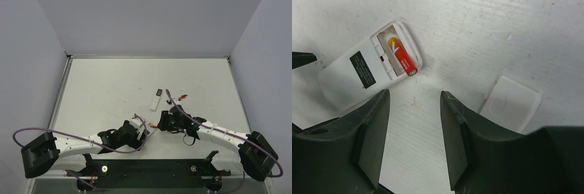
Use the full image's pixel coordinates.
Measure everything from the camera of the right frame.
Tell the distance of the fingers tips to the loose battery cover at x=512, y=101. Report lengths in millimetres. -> 82 mm
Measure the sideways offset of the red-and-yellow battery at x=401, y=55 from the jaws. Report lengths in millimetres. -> left by 12 mm
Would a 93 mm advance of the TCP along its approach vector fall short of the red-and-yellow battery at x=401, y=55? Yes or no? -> no
